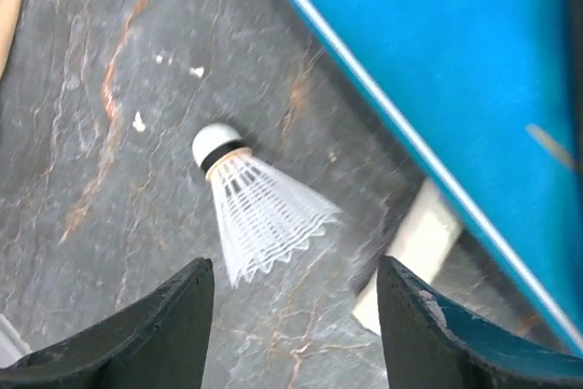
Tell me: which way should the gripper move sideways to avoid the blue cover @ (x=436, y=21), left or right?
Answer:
Left.
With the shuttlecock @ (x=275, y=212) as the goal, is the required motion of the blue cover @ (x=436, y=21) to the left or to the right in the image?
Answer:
Left.
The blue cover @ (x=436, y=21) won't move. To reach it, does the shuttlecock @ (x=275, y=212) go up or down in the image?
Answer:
Up.
